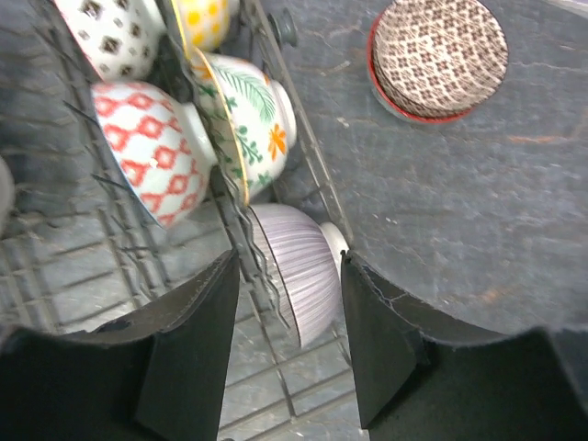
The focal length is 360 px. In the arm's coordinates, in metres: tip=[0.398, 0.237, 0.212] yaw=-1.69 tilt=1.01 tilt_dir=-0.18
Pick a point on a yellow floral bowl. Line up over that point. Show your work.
Yellow floral bowl: pixel (258, 101)
Where the gripper would land: (278, 263)
Gap right in the image: about -0.013 m
Gap up in the image: about 0.104 m
Image right, in the arm's axes = (cos(yaw), sin(yaw)) = (cos(-1.69), sin(-1.69)) = (-0.119, -0.993)
Image up, in the arm's axes = (-sin(yaw), cos(yaw)) = (0.993, -0.119)
Move = gap right * image right + gap up * image up = -0.013 * (-0.119, -0.993) + 0.104 * (0.993, -0.119) = (0.105, 0.001) m
New position = tip + move = (0.398, 0.237) + (0.105, 0.001) = (0.503, 0.238) m
Distance to move = sqrt(0.105^2 + 0.001^2) = 0.105 m
Lined up before moving (within 0.02 m)? 0.105 >= 0.02, so no
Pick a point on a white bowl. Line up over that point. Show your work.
White bowl: pixel (300, 250)
Where the gripper would land: (278, 263)
Gap right in the image: about 0.014 m
Gap up in the image: about 0.008 m
Image right, in the arm's axes = (cos(yaw), sin(yaw)) = (cos(-1.69), sin(-1.69)) = (-0.119, -0.993)
Image up, in the arm's axes = (-sin(yaw), cos(yaw)) = (0.993, -0.119)
Move = gap right * image right + gap up * image up = 0.014 * (-0.119, -0.993) + 0.008 * (0.993, -0.119) = (0.006, -0.015) m
New position = tip + move = (0.398, 0.237) + (0.006, -0.015) = (0.404, 0.222) m
Distance to move = sqrt(0.006^2 + (-0.015)^2) = 0.016 m
Lined up before moving (within 0.02 m)? 0.016 < 0.02, so yes
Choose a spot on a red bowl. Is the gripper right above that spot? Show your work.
Red bowl: pixel (380, 96)
Where the gripper would land: (278, 263)
Gap right in the image: about 0.093 m
Gap up in the image: about 0.145 m
Image right, in the arm's axes = (cos(yaw), sin(yaw)) = (cos(-1.69), sin(-1.69)) = (-0.119, -0.993)
Image up, in the arm's axes = (-sin(yaw), cos(yaw)) = (0.993, -0.119)
Move = gap right * image right + gap up * image up = 0.093 * (-0.119, -0.993) + 0.145 * (0.993, -0.119) = (0.133, -0.110) m
New position = tip + move = (0.398, 0.237) + (0.133, -0.110) = (0.531, 0.127) m
Distance to move = sqrt(0.133^2 + (-0.110)^2) = 0.173 m
Lined up (within 0.02 m)? 0.173 >= 0.02, so no
